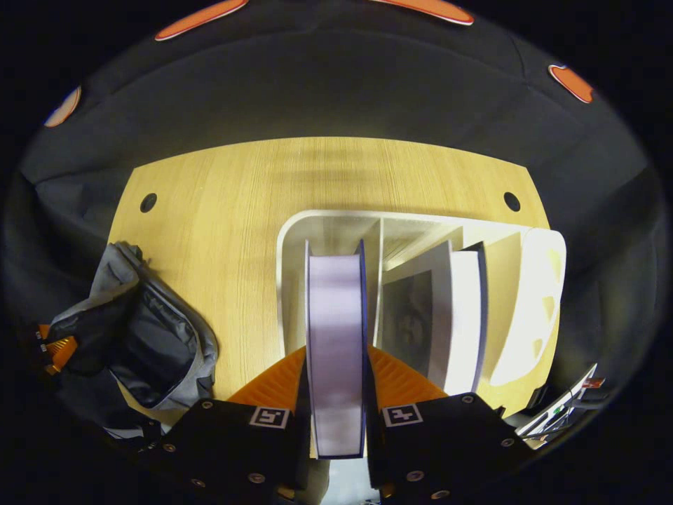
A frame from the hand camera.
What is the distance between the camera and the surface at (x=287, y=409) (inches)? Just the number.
2.6
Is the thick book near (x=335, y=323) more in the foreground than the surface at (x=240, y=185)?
Yes
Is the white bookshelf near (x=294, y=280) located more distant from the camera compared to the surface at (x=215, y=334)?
No
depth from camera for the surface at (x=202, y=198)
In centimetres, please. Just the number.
38.8
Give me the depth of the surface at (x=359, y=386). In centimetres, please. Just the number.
11.0
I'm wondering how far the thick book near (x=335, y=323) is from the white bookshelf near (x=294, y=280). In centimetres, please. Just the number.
10.8
